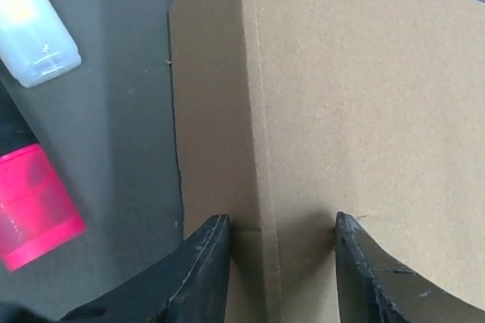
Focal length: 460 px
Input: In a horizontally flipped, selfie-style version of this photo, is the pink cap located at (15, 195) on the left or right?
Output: right
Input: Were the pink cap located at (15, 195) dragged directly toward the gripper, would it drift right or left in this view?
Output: right
